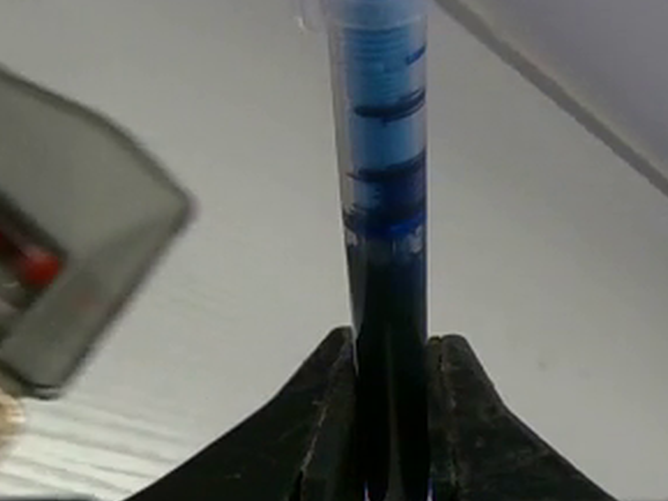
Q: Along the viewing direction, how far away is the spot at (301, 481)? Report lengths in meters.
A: 0.087 meters
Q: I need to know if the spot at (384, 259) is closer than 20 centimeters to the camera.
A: Yes
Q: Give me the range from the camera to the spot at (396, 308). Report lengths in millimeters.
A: 117 millimeters
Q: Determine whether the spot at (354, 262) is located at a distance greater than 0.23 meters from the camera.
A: No
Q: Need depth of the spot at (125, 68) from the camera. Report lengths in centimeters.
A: 36.4 centimeters
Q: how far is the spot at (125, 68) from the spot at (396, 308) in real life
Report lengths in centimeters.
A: 27.4 centimeters
